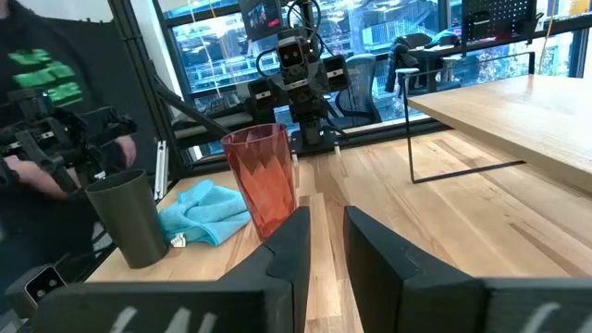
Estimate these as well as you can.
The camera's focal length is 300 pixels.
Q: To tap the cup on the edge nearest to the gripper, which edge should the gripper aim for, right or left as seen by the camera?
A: right
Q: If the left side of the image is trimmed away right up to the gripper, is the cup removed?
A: yes
